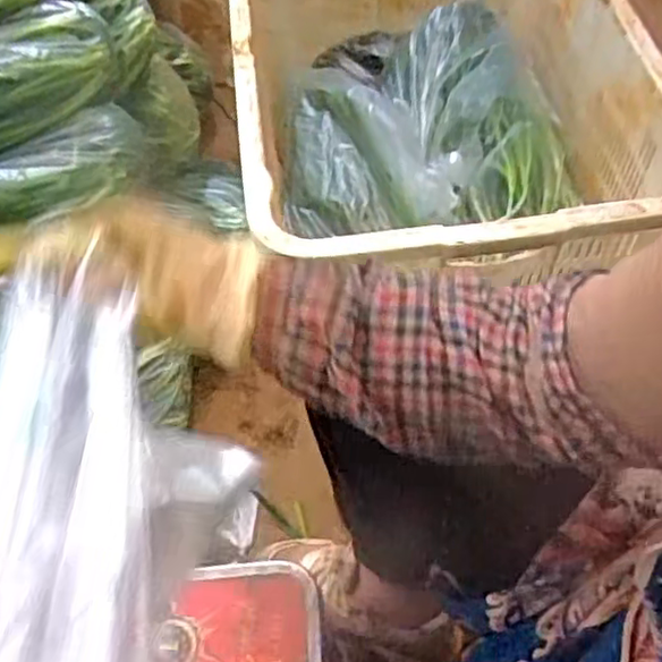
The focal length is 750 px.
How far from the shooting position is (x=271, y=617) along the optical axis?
2.022 feet

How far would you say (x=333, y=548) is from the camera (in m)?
0.825

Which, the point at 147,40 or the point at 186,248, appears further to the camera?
the point at 147,40

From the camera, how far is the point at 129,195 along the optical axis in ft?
3.126

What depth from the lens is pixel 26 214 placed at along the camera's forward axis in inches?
34.95

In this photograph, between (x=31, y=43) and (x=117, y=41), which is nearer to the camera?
(x=31, y=43)

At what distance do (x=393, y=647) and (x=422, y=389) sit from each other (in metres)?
0.489

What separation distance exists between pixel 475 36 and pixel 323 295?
0.691m

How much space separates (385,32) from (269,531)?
79.4 centimetres

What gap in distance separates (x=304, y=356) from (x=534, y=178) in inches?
22.96

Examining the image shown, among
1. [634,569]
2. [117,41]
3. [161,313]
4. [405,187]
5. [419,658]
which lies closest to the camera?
[161,313]

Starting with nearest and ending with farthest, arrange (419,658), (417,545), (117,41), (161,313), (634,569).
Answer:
1. (161,313)
2. (634,569)
3. (417,545)
4. (419,658)
5. (117,41)

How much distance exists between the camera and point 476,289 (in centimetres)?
40.7

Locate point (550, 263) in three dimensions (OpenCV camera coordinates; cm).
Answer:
(22.4, -6.9, 76.0)

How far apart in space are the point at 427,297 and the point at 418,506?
1.117ft

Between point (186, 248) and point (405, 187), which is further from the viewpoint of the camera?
point (405, 187)

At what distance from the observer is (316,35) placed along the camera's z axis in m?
1.169

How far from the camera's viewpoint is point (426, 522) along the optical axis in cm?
69.6

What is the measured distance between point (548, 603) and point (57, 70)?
2.620 feet

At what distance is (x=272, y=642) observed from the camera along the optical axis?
1.984ft

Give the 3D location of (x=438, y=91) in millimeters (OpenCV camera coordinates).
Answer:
(137, -308, 949)

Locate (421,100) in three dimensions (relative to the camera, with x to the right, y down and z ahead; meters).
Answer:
(0.116, -0.296, 0.951)

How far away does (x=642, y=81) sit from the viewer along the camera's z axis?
0.784 metres
